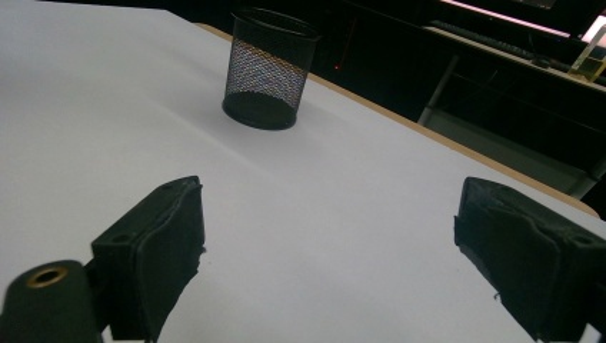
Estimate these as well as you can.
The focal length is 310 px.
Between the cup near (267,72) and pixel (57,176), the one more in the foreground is pixel (57,176).
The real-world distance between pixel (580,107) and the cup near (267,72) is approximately 1610 mm.
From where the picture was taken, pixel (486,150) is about 1562 mm away.
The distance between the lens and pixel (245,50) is 284 mm.
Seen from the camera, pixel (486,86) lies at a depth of 1479 mm.
